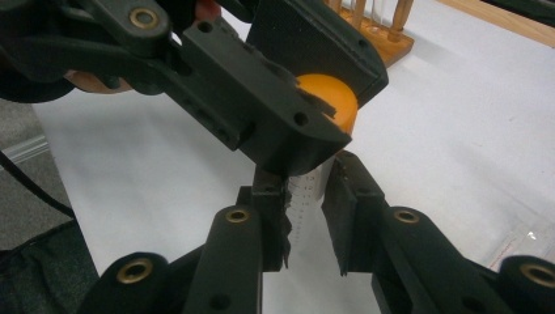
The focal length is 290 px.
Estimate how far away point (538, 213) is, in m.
0.21
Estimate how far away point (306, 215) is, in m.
0.12
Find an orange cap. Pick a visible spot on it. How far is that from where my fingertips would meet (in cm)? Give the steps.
Where the fingertips would meet: at (299, 178), depth ≈ 11.2 cm
Orange cap: at (321, 85), depth ≈ 6.6 cm
Ahead = object depth − fingertip depth = 6.6 − 11.2 = -4.6 cm
Right of the fingertips ≈ 0.1 cm
Down from the fingertips ≈ -2.5 cm
Straight-line distance = √(ahead² + right² + down²) = √((-4.6)² + 0.1² + (-2.5)²) = 5.2 cm
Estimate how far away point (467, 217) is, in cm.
20.7
